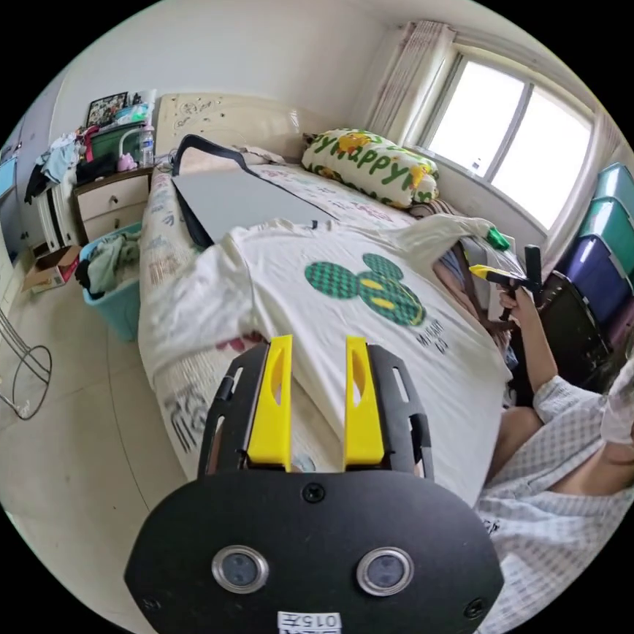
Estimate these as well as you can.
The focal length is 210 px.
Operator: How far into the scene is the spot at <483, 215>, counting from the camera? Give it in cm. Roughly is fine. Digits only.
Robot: 121
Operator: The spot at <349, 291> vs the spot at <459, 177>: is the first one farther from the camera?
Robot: No
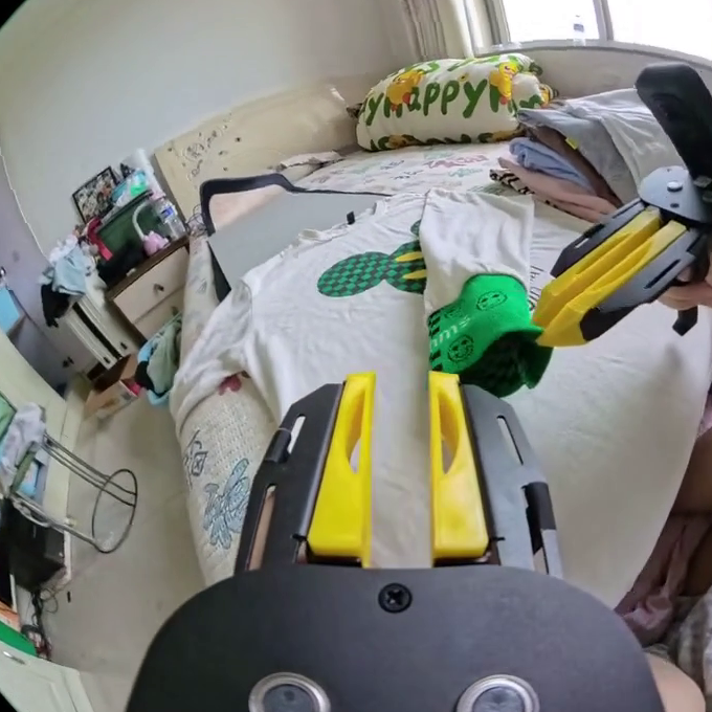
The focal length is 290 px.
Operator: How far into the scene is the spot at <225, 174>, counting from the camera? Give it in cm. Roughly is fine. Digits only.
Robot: 165
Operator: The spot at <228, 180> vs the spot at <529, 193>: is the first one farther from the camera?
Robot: Yes
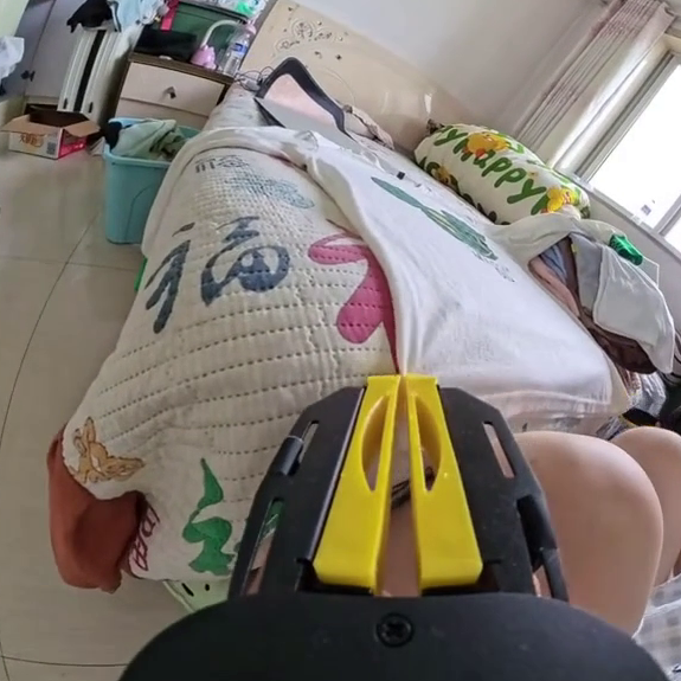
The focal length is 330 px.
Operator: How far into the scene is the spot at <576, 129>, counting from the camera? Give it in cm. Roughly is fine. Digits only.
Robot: 161
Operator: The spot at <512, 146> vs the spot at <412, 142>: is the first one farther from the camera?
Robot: No
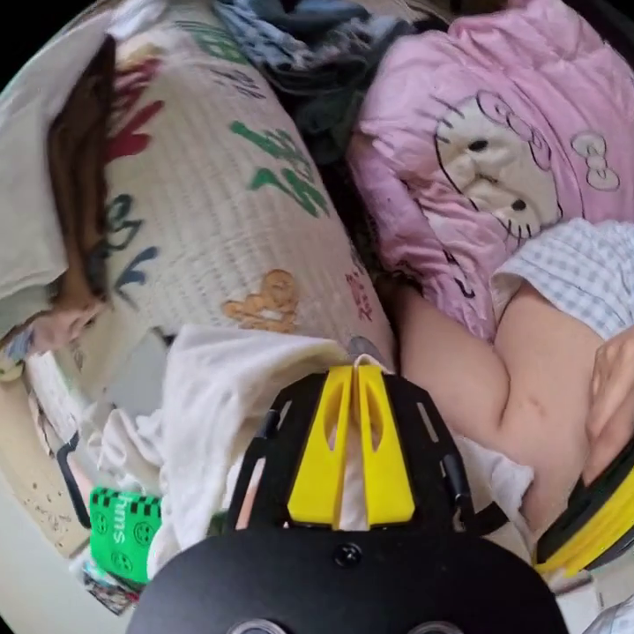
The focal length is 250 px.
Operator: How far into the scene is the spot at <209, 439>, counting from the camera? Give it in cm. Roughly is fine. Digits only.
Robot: 12
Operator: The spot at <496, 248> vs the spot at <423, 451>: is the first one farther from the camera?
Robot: Yes
